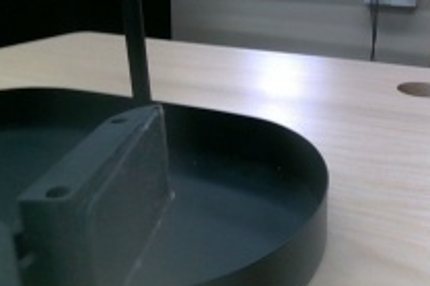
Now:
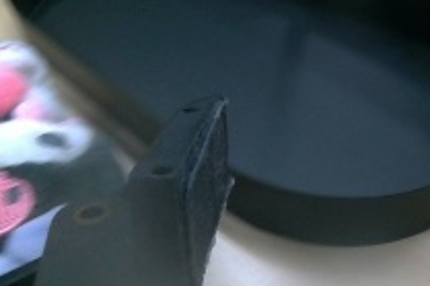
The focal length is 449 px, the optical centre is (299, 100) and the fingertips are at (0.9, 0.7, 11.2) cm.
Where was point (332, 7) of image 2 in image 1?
[174, 144]
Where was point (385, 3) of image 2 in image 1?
[219, 132]
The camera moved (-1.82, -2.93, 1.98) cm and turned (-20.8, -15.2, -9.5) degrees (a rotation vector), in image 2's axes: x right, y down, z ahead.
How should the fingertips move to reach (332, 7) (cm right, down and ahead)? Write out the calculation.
In image 1: (174, 144)
Lens distortion: small
Without the rotation = (174, 144) rotated by (20.8, 15.2, 9.5) degrees = (303, -32)
Shift in y = -32 - 7 = -39 px
Pixels from centre = -32 - 100 = -132 px
Depth = (focal length · move down - pixels from centre · move ahead) / shift = (449 · (-2.93) - (-132) · 1.98) / (-39) = (-1315.57 - (-261.36)) / (-39) = -1054.21 / (-39) = 27.0 cm
Right of the camera = (x - centre x) · depth / focal length = (332 - 299) · 27.0 / 449 = 2.0 cm
Down from the camera = (y - centre y) · depth / focal length = (7 - 100) · 27.0 / 449 = -5.6 cm
From the fingertips = (right, down, depth) - fingertips = (2.0, -5.6, 27.0) - (0.9, 0.7, 11.2) = (1.1, -6.3, 15.8) cm
Between the fingers? no
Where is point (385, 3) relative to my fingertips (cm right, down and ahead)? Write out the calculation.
In image 1: (219, 132)
Lens distortion: small
Without the rotation = (219, 132) rotated by (20.8, 15.2, 9.5) degrees = (349, -39)
Shift in y = -39 - 3 = -42 px
Pixels from centre = -39 - 100 = -139 px
Depth = (focal length · move down - pixels from centre · move ahead) / shift = (449 · (-2.93) - (-139) · 1.98) / (-42) = (-1315.57 - (-275.22)) / (-42) = -1040.35 / (-42) = 24.8 cm
Right of the camera = (x - centre x) · depth / focal length = (385 - 299) · 24.8 / 449 = 4.8 cm
Down from the camera = (y - centre y) · depth / focal length = (3 - 100) · 24.8 / 449 = -5.4 cm
From the fingertips = (right, down, depth) - fingertips = (4.8, -5.4, 24.8) - (0.9, 0.7, 11.2) = (3.9, -6.1, 13.6) cm
Between the fingers? no
